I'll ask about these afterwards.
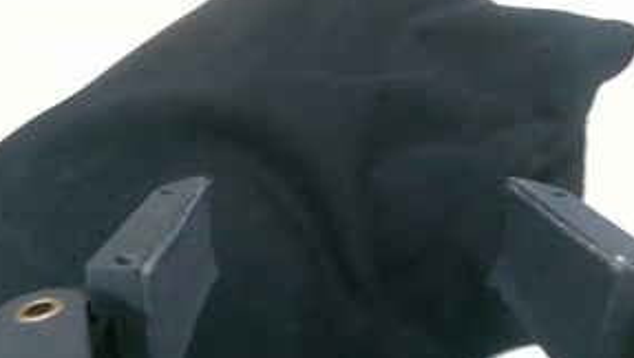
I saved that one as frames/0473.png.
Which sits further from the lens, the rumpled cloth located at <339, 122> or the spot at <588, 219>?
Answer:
The rumpled cloth located at <339, 122>
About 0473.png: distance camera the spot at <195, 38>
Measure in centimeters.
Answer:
20.8 centimeters
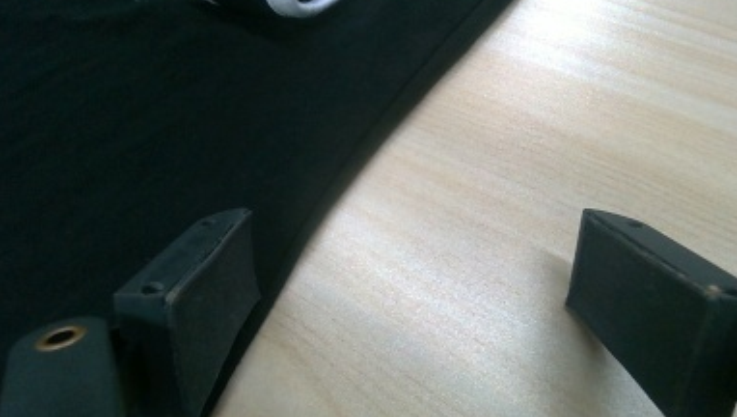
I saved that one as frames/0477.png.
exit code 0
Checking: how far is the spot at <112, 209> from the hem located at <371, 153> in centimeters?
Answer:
8.1 centimeters
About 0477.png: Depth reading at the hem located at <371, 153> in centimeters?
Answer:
13.4 centimeters
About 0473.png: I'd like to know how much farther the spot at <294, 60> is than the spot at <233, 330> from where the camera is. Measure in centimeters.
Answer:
6.6 centimeters
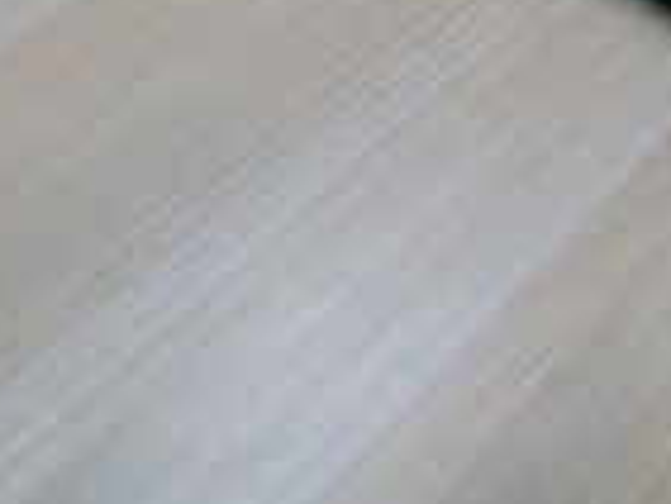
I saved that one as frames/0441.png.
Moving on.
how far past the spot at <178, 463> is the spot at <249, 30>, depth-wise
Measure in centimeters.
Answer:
4.3 centimeters
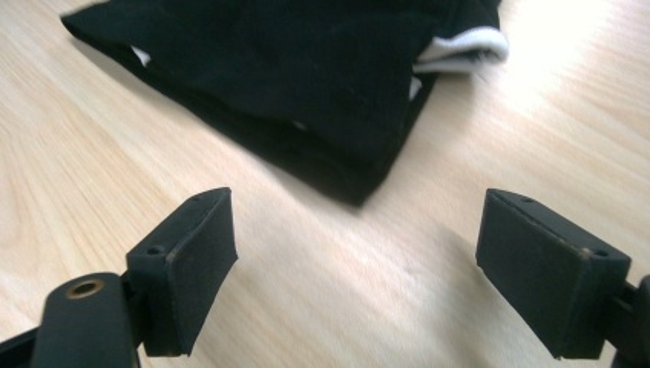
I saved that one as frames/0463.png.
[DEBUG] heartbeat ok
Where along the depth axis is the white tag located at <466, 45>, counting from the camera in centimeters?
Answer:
13.4 centimeters
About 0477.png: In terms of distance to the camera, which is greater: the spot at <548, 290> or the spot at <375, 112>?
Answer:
The spot at <375, 112>
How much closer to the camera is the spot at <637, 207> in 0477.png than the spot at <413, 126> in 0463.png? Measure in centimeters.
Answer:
2.1 centimeters
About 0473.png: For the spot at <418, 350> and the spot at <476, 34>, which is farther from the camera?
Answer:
The spot at <476, 34>
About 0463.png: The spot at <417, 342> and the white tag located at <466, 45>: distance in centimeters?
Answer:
11.3 centimeters
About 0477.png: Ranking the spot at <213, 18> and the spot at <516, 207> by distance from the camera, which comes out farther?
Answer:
The spot at <213, 18>
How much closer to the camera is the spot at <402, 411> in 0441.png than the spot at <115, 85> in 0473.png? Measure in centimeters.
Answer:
6.0 centimeters
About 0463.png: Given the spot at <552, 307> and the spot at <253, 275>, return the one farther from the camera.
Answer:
The spot at <253, 275>
